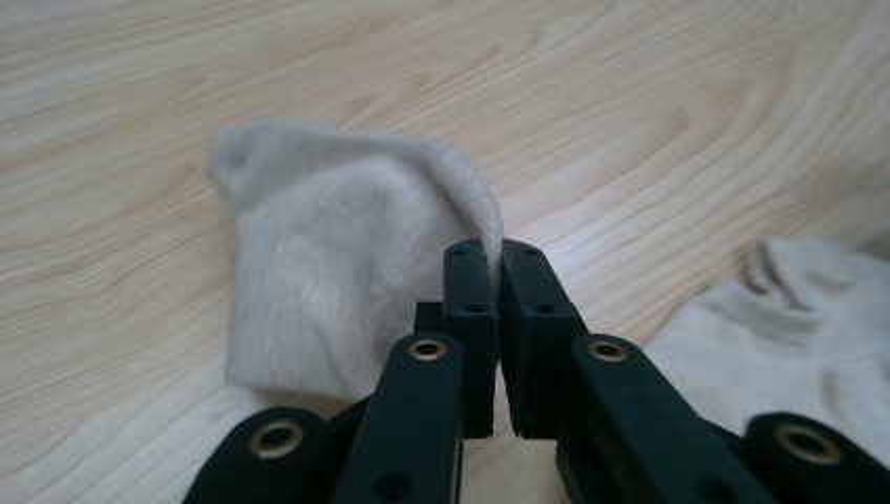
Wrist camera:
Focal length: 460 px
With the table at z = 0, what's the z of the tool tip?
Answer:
5.4 cm
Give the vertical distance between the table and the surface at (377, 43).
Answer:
0.0 cm
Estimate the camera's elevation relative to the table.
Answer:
15.1 cm
